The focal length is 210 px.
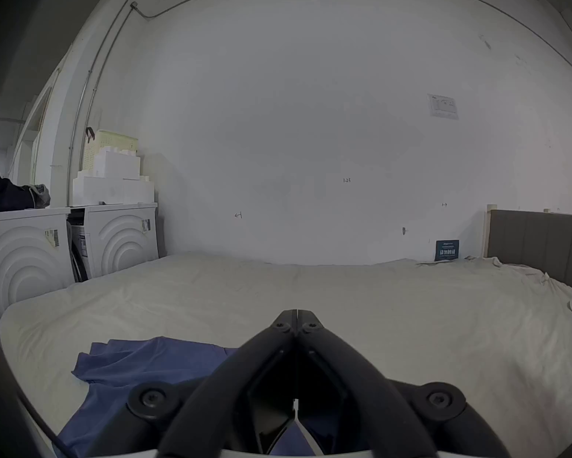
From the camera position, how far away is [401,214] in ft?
3.506

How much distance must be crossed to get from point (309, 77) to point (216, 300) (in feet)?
4.292

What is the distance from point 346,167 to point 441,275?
754 mm

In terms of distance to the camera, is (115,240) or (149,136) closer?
(115,240)

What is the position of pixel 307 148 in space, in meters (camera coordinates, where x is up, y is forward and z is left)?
(0.458, 1.136, -0.120)

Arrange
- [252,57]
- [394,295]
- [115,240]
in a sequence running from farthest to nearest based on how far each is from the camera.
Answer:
[252,57], [115,240], [394,295]

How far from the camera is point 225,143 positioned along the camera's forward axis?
4.049ft

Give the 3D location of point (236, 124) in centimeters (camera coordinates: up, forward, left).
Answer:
(66.2, 120.5, 32.2)

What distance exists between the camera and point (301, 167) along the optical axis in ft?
3.790

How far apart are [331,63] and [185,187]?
1.283 m

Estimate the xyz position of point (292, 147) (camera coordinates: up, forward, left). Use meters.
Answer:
(0.475, 1.152, -0.035)

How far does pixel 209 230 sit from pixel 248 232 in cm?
28.2

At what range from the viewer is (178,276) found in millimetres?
848

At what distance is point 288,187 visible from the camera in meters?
1.183

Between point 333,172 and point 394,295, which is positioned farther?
point 333,172

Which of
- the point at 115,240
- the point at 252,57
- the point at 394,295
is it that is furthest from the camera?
the point at 252,57

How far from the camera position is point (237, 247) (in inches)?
50.69

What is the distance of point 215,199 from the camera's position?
128.9cm

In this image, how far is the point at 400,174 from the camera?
1046 millimetres

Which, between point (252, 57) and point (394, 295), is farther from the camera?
point (252, 57)

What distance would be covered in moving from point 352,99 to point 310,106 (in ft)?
0.846

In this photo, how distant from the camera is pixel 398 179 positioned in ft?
3.450

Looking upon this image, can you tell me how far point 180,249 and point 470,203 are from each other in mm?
1979
